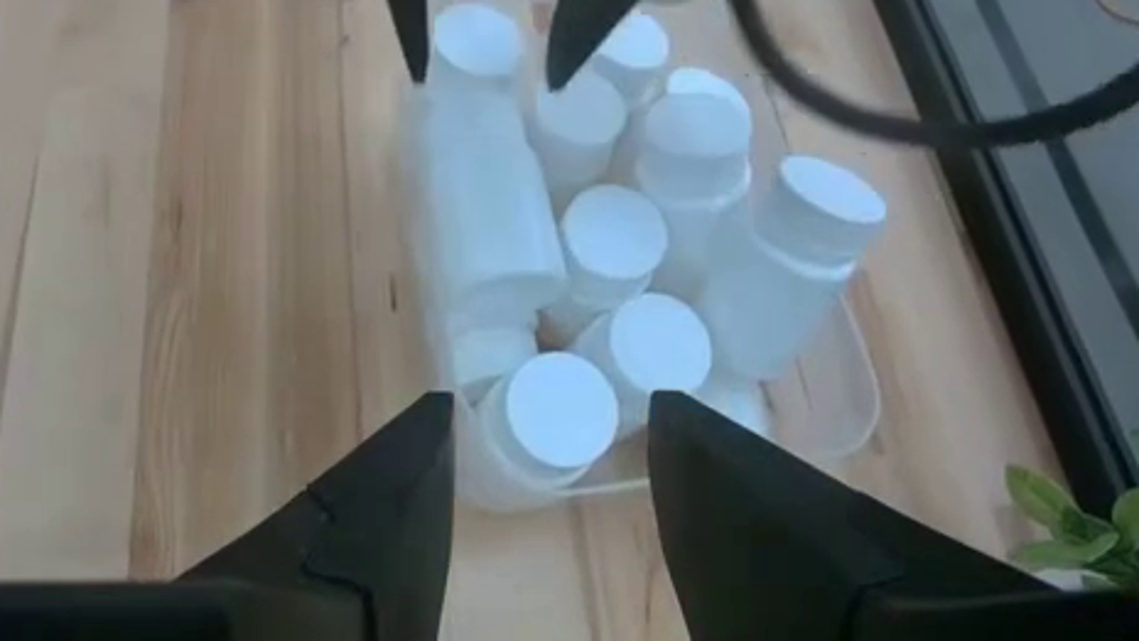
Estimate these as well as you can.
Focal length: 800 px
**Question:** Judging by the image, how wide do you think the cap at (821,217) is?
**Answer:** I'd say 1.4 inches.

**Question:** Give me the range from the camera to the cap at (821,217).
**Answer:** The camera is 9.9 inches from the cap at (821,217).

